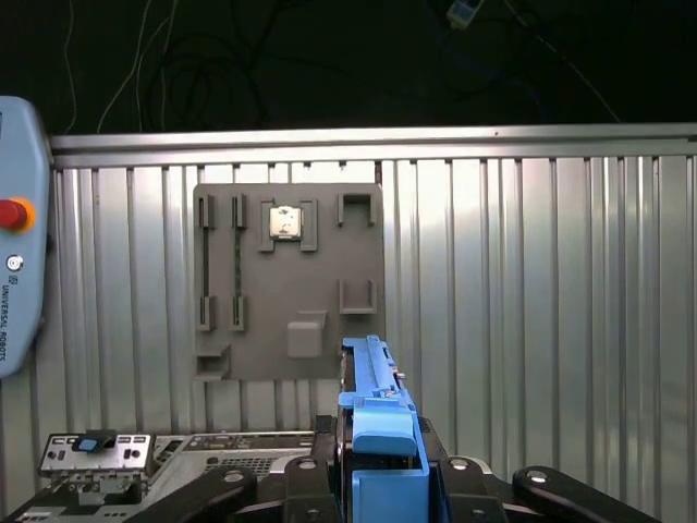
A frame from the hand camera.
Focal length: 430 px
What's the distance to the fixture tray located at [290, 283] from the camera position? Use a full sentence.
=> The estimated depth of the fixture tray located at [290, 283] from the camera is 475 millimetres.
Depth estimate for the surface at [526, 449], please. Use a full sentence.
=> The surface at [526, 449] is at a depth of 491 millimetres.
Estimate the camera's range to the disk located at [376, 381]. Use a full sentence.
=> In camera coordinates, the disk located at [376, 381] has a depth of 170 millimetres.
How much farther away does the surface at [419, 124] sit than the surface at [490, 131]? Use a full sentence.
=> The additional distance from the camera to the surface at [419, 124], beyond the surface at [490, 131], is 836 millimetres.
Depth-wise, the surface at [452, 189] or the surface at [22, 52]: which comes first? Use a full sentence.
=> Weighing the surface at [452, 189] against the surface at [22, 52] for camera distance, the nearer is the surface at [452, 189].
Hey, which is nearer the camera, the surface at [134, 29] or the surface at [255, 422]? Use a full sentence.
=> Of the two, the surface at [134, 29] and the surface at [255, 422], the one nearest the camera is the surface at [255, 422].
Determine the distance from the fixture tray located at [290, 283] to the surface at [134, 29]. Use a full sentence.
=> Measured in 3D, the distance from the fixture tray located at [290, 283] to the surface at [134, 29] is 1247 millimetres.
